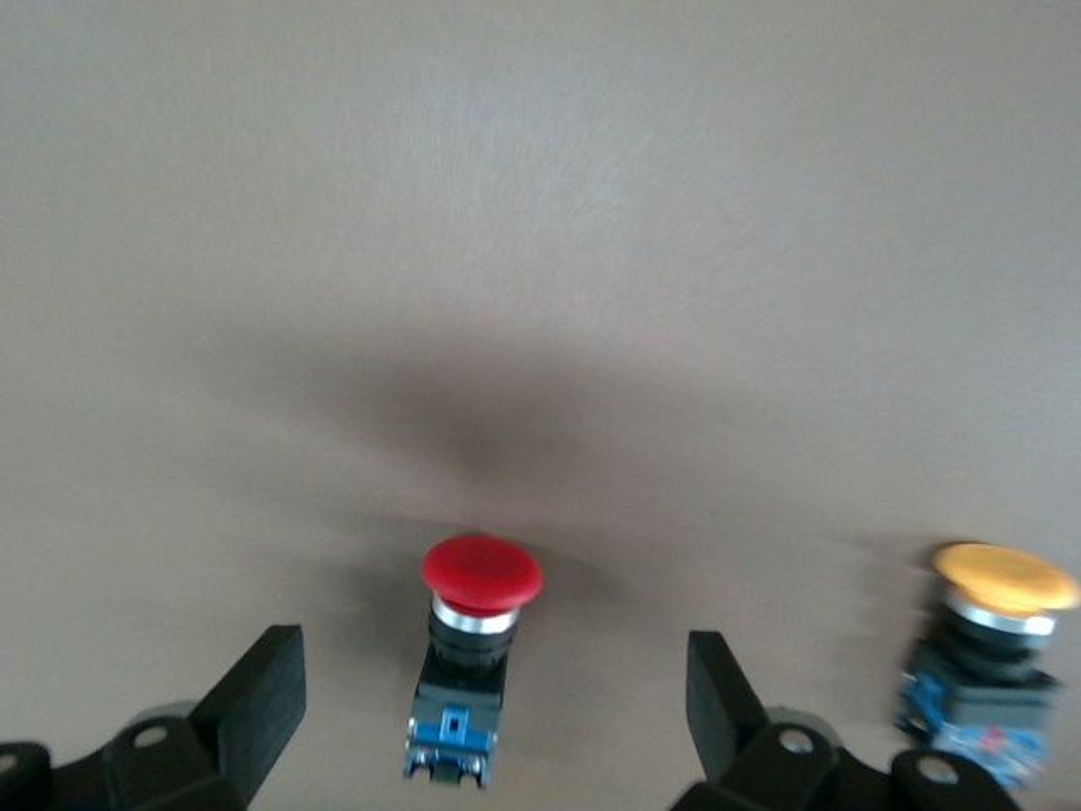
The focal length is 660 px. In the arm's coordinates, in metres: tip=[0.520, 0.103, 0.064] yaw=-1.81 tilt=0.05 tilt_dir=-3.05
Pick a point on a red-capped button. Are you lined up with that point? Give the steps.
Red-capped button: pixel (478, 578)
Going straight down, the gripper lands at: (507, 573)
Gap right in the picture ≈ -0.009 m
Gap up in the picture ≈ -0.001 m
Picture right, in the arm's axes = (cos(yaw), sin(yaw)) = (cos(-1.81), sin(-1.81)) = (-0.237, -0.972)
Picture up, in the arm's axes = (-sin(yaw), cos(yaw)) = (0.972, -0.237)
Move = gap right × picture right + gap up × picture up = -0.009 × (-0.237, -0.972) + (-0.001) × (0.972, -0.237) = (0.001, 0.009) m
Target = tip + move = (0.520, 0.103) + (0.001, 0.009) = (0.521, 0.112) m
Length of the move = √(0.001² + 0.009²) = 0.009 m
Lined up (within 0.02 m)? 0.009 < 0.02, so yes
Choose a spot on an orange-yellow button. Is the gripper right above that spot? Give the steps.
Orange-yellow button: pixel (1004, 585)
Going straight down, the gripper lands at: (507, 573)
Gap right in the picture ≈ 0.164 m
Gap up in the picture ≈ -0.009 m
Picture right, in the arm's axes = (cos(yaw), sin(yaw)) = (cos(-1.81), sin(-1.81)) = (-0.237, -0.972)
Picture up, in the arm's axes = (-sin(yaw), cos(yaw)) = (0.972, -0.237)
Move = gap right × picture right + gap up × picture up = 0.164 × (-0.237, -0.972) + (-0.009) × (0.972, -0.237) = (-0.048, -0.157) m
Target = tip + move = (0.520, 0.103) + (-0.048, -0.157) = (0.472, -0.054) m
Length of the move = √((-0.048)² + (-0.157)²) = 0.164 m
Lined up (within 0.02 m)? 0.164 ≥ 0.02, so no
